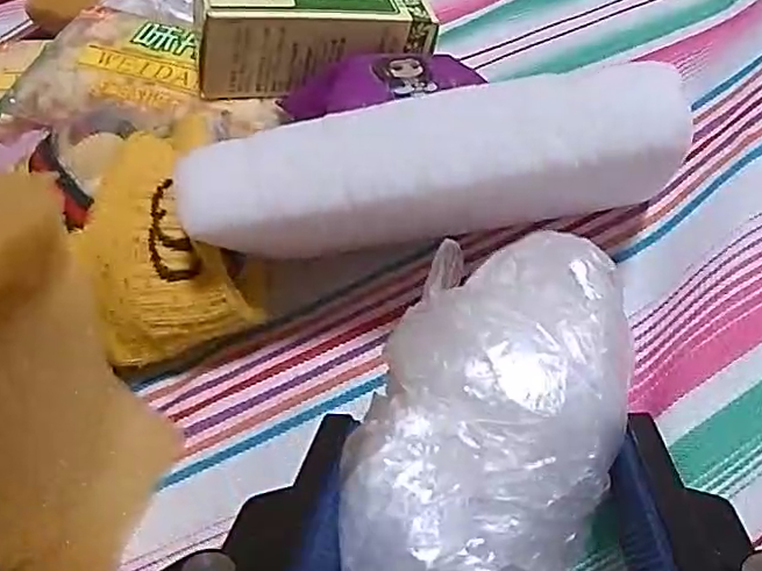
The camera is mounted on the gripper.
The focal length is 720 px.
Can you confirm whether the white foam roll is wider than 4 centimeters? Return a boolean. False
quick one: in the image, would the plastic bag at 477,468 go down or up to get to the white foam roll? Up
